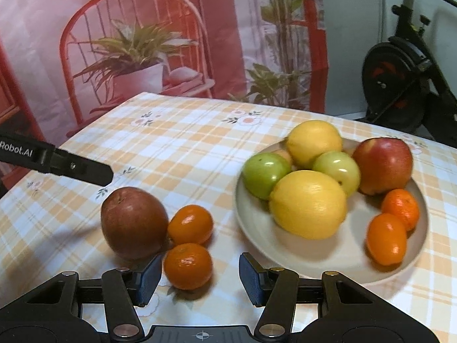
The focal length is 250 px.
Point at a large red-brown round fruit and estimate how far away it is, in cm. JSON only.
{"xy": [134, 220], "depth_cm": 19.0}
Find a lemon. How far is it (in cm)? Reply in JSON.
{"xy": [307, 203], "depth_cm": 16.6}
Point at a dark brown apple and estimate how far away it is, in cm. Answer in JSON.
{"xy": [385, 161], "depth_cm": 17.5}
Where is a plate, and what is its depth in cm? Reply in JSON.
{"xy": [342, 253], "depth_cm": 17.7}
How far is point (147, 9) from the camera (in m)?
0.49
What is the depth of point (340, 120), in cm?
34.3
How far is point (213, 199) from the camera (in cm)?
26.0
